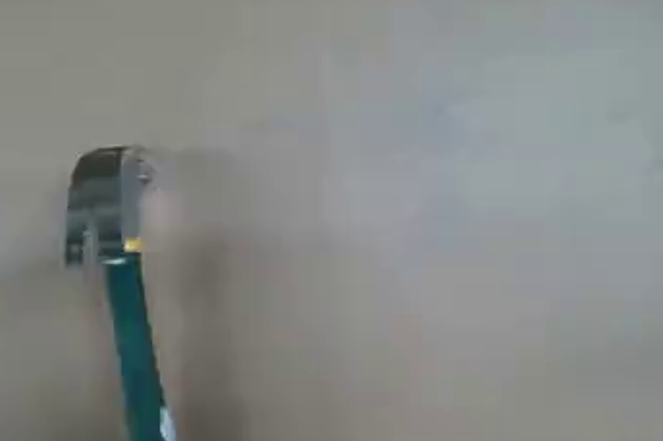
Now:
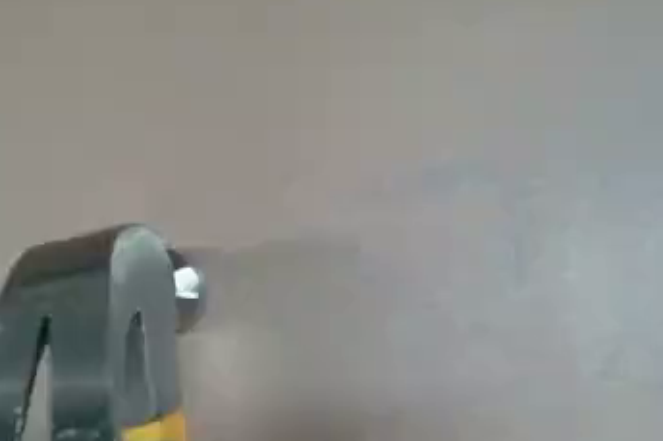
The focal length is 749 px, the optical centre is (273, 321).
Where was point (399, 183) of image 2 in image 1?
[260, 127]
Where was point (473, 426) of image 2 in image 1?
[282, 257]
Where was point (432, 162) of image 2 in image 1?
[278, 117]
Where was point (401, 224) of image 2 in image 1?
[258, 149]
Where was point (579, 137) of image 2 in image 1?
[354, 113]
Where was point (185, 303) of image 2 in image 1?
[141, 179]
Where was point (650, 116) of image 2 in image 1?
[391, 107]
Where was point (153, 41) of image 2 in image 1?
[131, 24]
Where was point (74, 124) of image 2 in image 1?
[82, 68]
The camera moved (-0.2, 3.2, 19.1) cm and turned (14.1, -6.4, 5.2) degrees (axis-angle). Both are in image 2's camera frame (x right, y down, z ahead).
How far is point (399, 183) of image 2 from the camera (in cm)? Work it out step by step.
Same point in image 1: (260, 127)
Lens distortion: small
Without the rotation = (260, 127) rotated by (-14.1, 6.4, -5.2) degrees = (334, 313)
Disparity in y = 313 - 183 = 130 px
Pixels from centre = 313 - 321 = -8 px
Depth = (focal length * move down - pixels from centre * move ahead) / disparity = (749 * 3.2 - (-8) * 19.1) / 130 = (2396.8 - (-152.8)) / 130 = 2549.6 / 130 = 19.6 cm
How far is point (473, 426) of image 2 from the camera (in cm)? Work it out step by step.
Same point in image 1: (282, 257)
Lens distortion: small
Without the rotation = (282, 257) rotated by (-14.1, 6.4, -5.2) degrees = (369, 438)
Disparity in x = 369 - 473 = -104 px
Pixels from centre = 369 - 273 = 96 px
Depth = (focal length * move right - pixels from centre * move ahead) / disparity = (749 * (-0.2) - 96 * 19.1) / (-104) = (-149.8 - 1833.6) / (-104) = -1983.4 / (-104) = 19.1 cm
